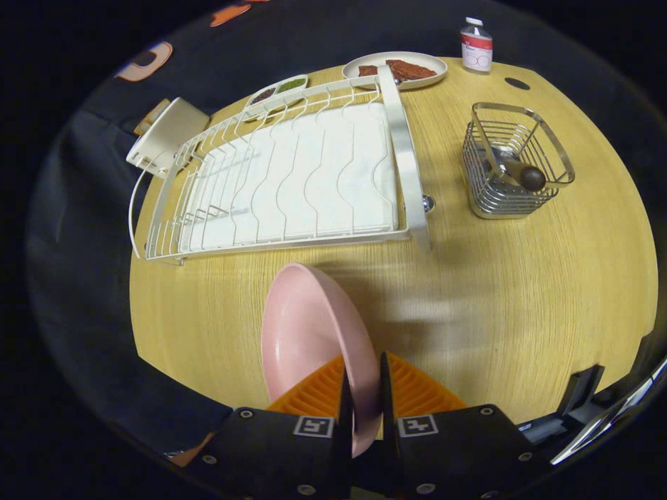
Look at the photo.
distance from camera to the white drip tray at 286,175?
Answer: Its depth is about 29.3 cm.
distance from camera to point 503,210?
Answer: Its depth is about 16.0 cm.
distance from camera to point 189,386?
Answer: Its depth is about 28.1 cm.
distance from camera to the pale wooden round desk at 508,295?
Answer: Its depth is about 17.1 cm.
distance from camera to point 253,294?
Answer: Its depth is about 26.7 cm.
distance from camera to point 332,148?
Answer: Its depth is about 27.9 cm.
